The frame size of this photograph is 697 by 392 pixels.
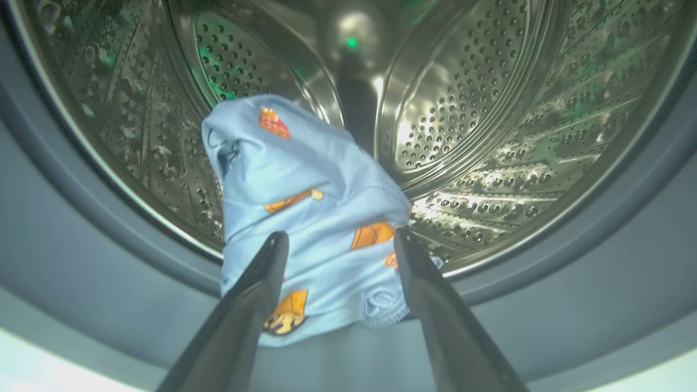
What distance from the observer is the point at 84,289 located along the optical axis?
11.6cm

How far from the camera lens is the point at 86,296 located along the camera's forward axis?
114 mm

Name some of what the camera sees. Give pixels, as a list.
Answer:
- grey-blue gasket [81, 228]
- steel drum [490, 109]
- clothes [305, 179]
